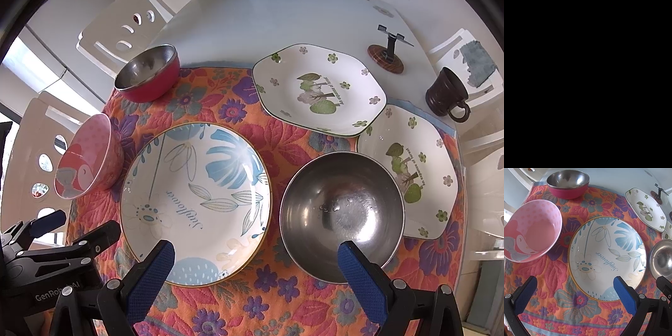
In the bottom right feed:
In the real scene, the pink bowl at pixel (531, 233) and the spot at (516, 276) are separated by 123 mm, point to point.
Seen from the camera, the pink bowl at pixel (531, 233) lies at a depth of 200 mm.
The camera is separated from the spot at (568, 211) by 226 mm.
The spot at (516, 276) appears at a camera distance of 177 mm.
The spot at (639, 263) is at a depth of 216 mm.
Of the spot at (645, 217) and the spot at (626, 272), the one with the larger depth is the spot at (645, 217).
